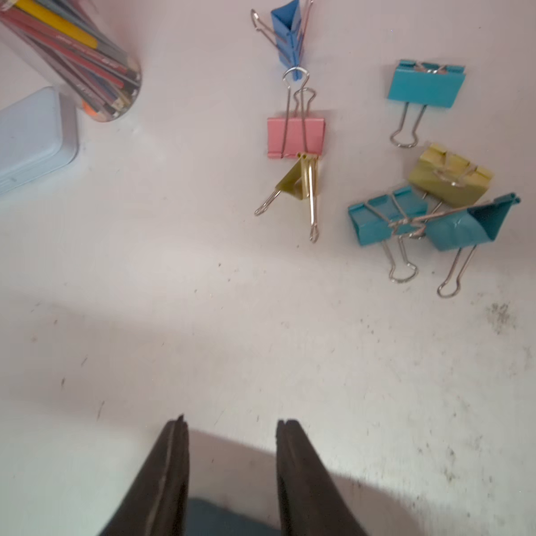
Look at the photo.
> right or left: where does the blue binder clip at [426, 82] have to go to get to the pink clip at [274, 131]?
left
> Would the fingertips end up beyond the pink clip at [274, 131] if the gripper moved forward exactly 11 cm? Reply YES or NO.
NO
